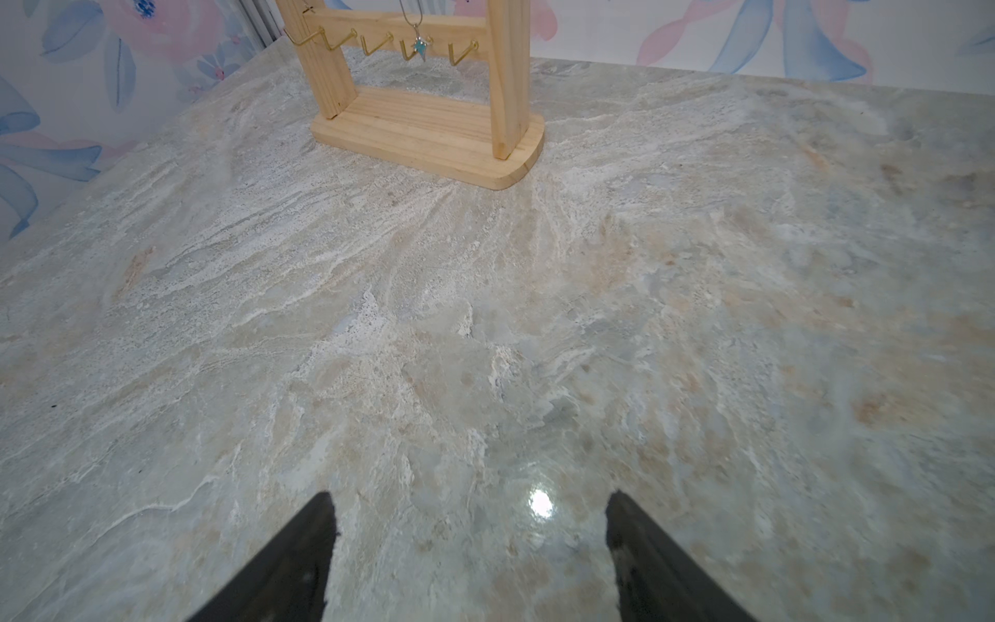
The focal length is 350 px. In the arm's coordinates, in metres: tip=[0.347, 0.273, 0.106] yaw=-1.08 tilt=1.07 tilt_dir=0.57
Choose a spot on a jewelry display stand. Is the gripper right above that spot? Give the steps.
Jewelry display stand: pixel (474, 143)
Where the gripper would land: (504, 537)
Error right in the image ≈ -0.015 m
Error up in the image ≈ 0.287 m
Image right, in the arm's axes = (cos(yaw), sin(yaw)) = (cos(-1.08), sin(-1.08)) = (0.471, -0.882)
Image up, in the arm's axes = (-sin(yaw), cos(yaw)) = (0.882, 0.471)
Move = error right × image right + error up × image up = -0.015 × (0.471, -0.882) + 0.287 × (0.882, 0.471) = (0.246, 0.148) m
Target = tip + move = (0.347, 0.273) + (0.246, 0.148) = (0.593, 0.421) m
Length of the move = √(0.246² + 0.148²) = 0.287 m
Lined up (within 0.02 m)? 0.287 ≥ 0.02, so no
